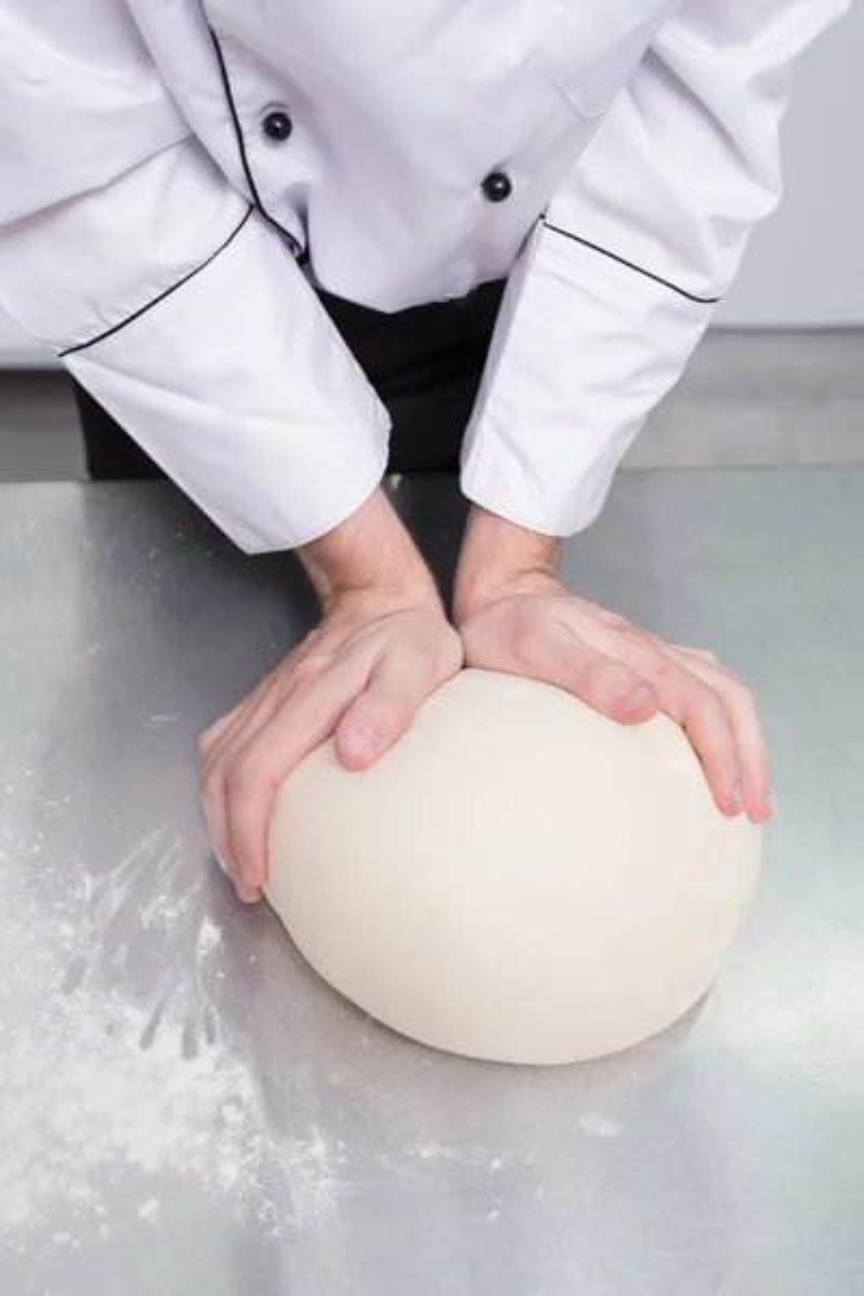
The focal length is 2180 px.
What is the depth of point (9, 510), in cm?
148.4
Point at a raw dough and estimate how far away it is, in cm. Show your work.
Pixel: (513, 873)
Edge pixels: (271, 860), (750, 891)
Span in the image = sqrt((750 - 271)**2 + (891 - 860)**2) = 480 px
Actual span ~ 26.0 cm
Distance from the camera = focal length * actual span / span in the image = 2180 * 26.0 / 480 = 118.1 cm
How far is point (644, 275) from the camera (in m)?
1.315
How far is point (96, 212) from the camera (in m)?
1.216
